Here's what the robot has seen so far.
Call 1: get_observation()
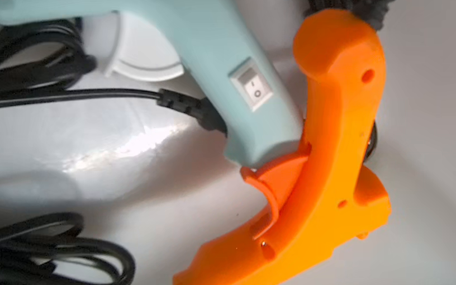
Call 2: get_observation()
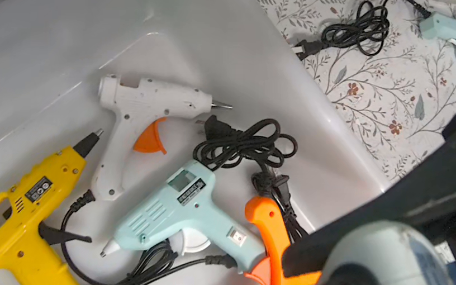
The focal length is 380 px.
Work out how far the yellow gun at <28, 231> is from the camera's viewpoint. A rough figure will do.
It's about 32 centimetres away.
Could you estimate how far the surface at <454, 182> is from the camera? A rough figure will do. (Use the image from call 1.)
Estimated at 19 centimetres.
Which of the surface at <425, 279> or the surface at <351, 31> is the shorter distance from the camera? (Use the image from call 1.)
I'd say the surface at <351, 31>.
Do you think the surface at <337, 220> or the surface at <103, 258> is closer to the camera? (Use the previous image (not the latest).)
The surface at <337, 220> is closest.
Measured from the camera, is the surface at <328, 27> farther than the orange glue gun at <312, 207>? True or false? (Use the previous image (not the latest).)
False.
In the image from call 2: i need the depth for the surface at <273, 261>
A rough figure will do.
The camera is 35 centimetres from the surface at <273, 261>.
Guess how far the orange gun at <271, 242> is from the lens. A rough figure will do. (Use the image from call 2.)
Roughly 35 centimetres from the viewpoint.
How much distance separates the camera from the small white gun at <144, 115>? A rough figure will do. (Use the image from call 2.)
The camera is 35 centimetres from the small white gun at <144, 115>.
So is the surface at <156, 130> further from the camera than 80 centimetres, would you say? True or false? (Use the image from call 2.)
False.
